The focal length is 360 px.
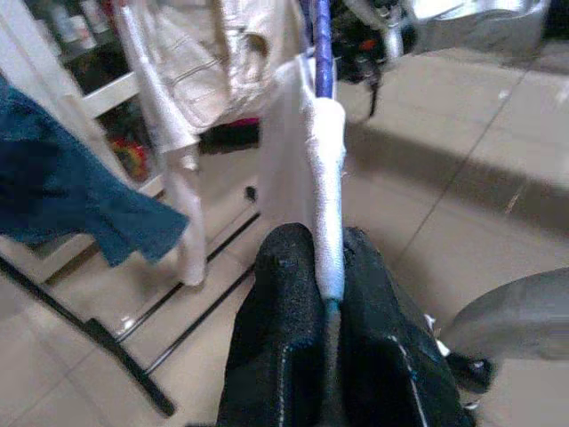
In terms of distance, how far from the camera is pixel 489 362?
54.8 cm

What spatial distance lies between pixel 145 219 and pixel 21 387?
2.417 ft

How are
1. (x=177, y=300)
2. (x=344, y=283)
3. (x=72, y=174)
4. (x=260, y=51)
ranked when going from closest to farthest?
(x=344, y=283) < (x=72, y=174) < (x=260, y=51) < (x=177, y=300)

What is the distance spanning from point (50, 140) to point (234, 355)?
51.8cm

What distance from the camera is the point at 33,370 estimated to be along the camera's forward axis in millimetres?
953

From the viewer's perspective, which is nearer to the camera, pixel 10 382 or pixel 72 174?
pixel 72 174

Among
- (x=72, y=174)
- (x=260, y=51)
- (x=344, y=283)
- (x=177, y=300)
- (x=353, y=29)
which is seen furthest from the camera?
(x=177, y=300)

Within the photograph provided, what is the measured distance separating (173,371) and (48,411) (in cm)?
31.0

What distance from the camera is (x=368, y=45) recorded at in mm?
327

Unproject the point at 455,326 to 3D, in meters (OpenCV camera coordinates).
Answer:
(0.265, 0.172, 0.565)

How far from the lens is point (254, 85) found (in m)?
0.774

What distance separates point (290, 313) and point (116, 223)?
0.556 meters

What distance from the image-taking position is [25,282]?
0.635m

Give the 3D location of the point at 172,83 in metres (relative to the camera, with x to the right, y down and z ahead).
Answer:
(-0.251, -0.293, 0.772)

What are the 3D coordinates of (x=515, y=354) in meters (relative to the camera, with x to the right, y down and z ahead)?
(0.307, 0.184, 0.483)

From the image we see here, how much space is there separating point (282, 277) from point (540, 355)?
0.526 metres

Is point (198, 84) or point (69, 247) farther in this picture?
point (69, 247)

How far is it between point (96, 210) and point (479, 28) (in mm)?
560

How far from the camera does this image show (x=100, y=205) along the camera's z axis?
0.532 m

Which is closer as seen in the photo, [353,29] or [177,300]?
[353,29]

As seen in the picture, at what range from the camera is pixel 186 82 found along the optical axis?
2.621ft

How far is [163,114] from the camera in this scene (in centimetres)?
56.8

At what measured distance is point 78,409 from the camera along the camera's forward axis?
88.0 cm
